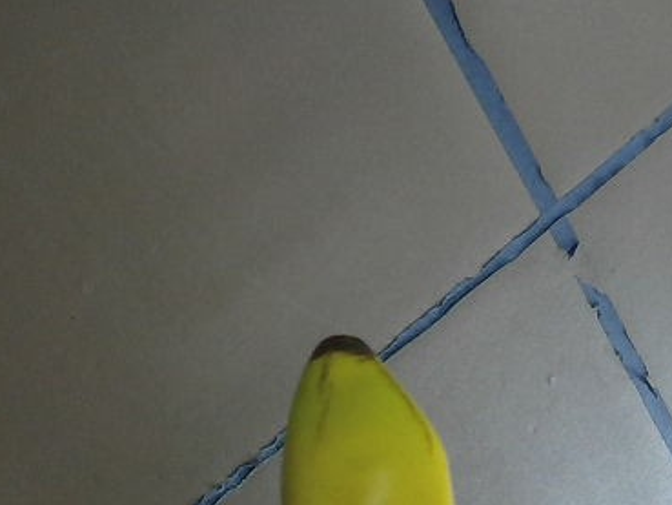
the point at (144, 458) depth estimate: 13.6 in
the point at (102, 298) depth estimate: 12.3 in
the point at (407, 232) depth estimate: 13.9 in
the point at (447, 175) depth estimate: 13.8 in
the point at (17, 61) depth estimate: 10.6 in
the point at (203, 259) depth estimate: 12.7 in
